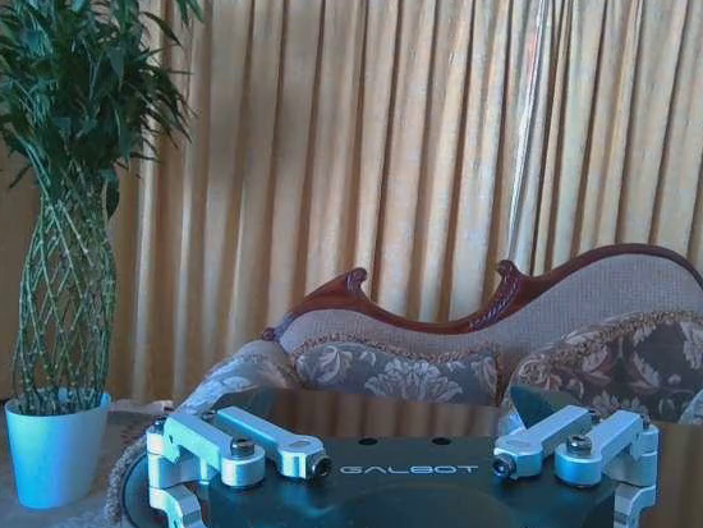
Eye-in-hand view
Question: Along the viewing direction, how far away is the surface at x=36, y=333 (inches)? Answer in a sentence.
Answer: The camera sees the surface at x=36, y=333 at a depth of 68.9 in.

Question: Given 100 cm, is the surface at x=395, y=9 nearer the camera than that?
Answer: No

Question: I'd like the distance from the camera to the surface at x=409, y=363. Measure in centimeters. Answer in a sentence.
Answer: In this image, the depth of the surface at x=409, y=363 is roughly 166.8 cm.

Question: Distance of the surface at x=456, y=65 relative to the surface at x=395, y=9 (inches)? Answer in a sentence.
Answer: Going straight from the surface at x=395, y=9 to the surface at x=456, y=65 covers 15.1 in.

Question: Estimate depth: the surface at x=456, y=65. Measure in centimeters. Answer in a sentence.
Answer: From the lens, the surface at x=456, y=65 is about 236.0 cm away.

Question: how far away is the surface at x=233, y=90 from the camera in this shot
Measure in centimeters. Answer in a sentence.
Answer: The surface at x=233, y=90 has a depth from the camera of 239.9 cm.

